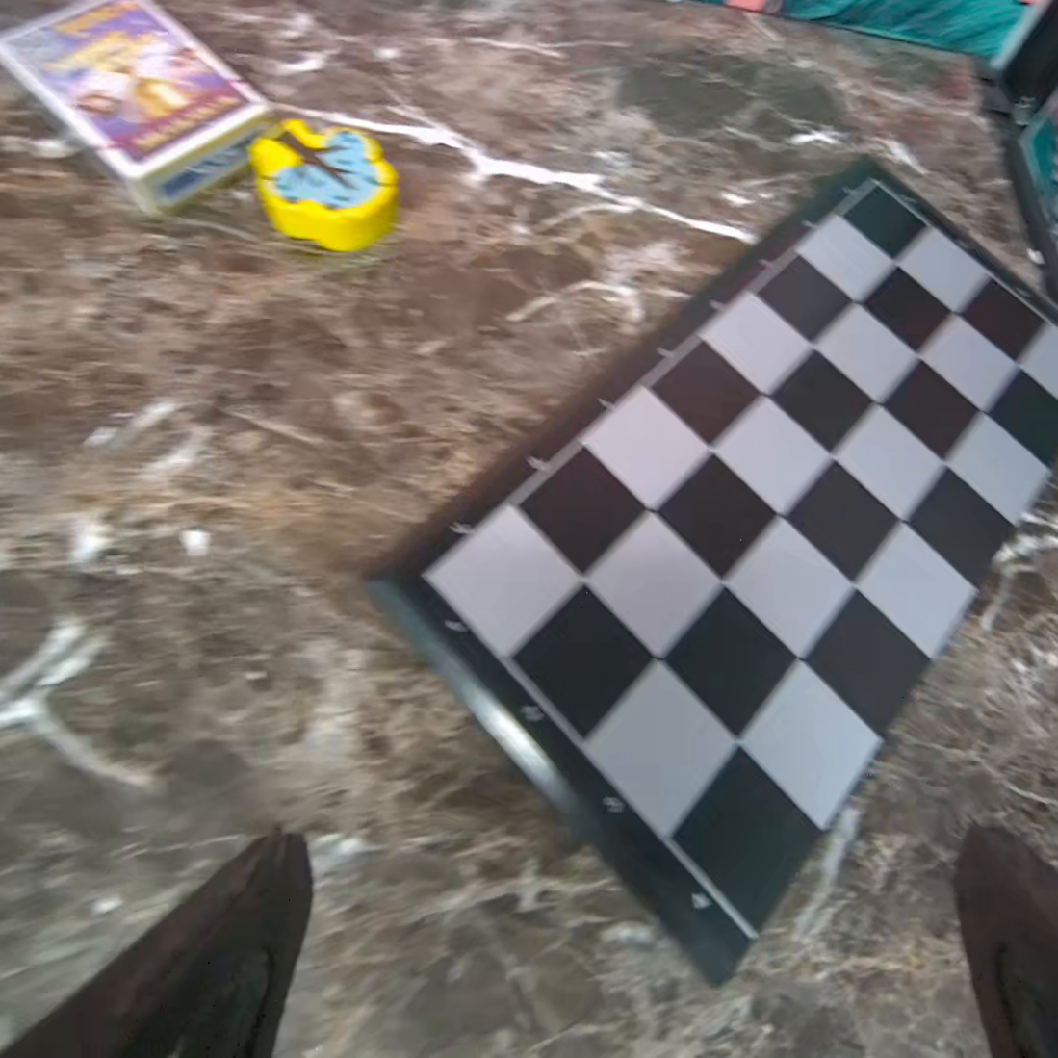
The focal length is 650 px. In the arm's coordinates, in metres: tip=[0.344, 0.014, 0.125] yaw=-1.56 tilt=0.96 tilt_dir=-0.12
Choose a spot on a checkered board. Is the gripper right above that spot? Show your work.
Checkered board: at (757, 554)
Spot straight below the gripper: (554, 866)
Offset right in the picture ≈ 0.059 m
Offset up in the picture ≈ 0.084 m
Picture right, in the arm's axes = (cos(yaw), sin(yaw)) = (cos(-1.56), sin(-1.56)) = (0.011, -1.000)
Picture up, in the arm's axes = (-sin(yaw), cos(yaw)) = (1.000, 0.011)
Move = offset right × picture right + offset up × picture up = 0.059 × (0.011, -1.000) + 0.084 × (1.000, 0.011) = (0.085, -0.058) m
New position = tip + move = (0.344, 0.014) + (0.085, -0.058) = (0.429, -0.044) m
Distance to move = √(0.085² + (-0.058)²) = 0.103 m
Lined up (within 0.02 m)? 0.103 ≥ 0.02, so no
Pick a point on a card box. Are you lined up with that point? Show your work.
Card box: at (134, 85)
Spot straight below the gripper: (554, 866)
Offset right in the picture ≈ -0.181 m
Offset up in the picture ≈ 0.250 m
Picture right, in the arm's axes = (cos(yaw), sin(yaw)) = (cos(-1.56), sin(-1.56)) = (0.011, -1.000)
Picture up, in the arm's axes = (-sin(yaw), cos(yaw)) = (1.000, 0.011)
Move = offset right × picture right + offset up × picture up = -0.181 × (0.011, -1.000) + 0.250 × (1.000, 0.011) = (0.248, 0.184) m
New position = tip + move = (0.344, 0.014) + (0.248, 0.184) = (0.592, 0.198) m
Distance to move = √(0.248² + 0.184²) = 0.309 m
Lined up (within 0.02 m)? 0.309 ≥ 0.02, so no
